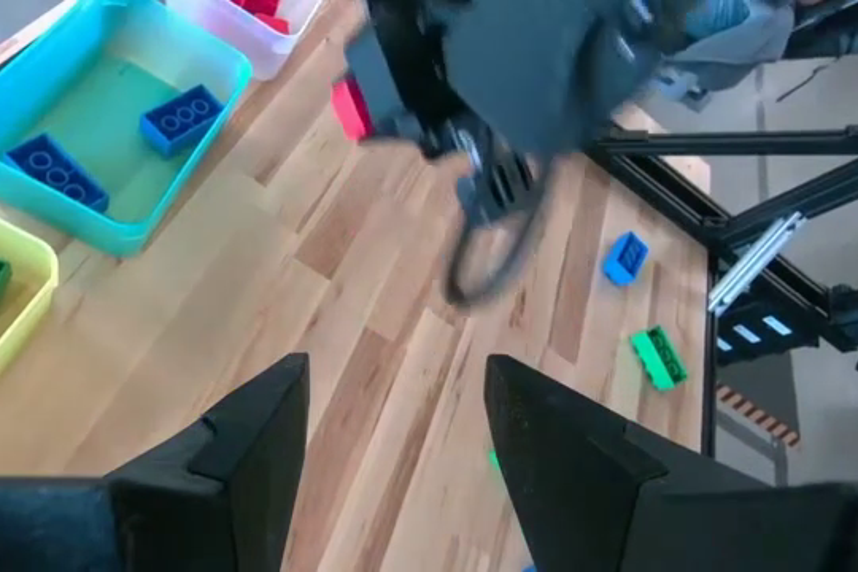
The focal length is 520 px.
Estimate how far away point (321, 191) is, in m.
0.474
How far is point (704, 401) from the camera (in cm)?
59.5
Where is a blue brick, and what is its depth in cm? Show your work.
Position in the image: (40, 158)
Edges: (21, 144), (109, 199)
Size in pixels = √((109 - 21)² + (199 - 144)²) = 104 px
Actual size ≈ 6.8 cm
Depth = focal length · actual size / size in pixels = 520 · 6.8 / 104 = 34.0 cm
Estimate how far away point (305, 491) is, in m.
0.369
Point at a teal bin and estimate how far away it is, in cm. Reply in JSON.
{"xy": [121, 56], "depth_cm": 43.2}
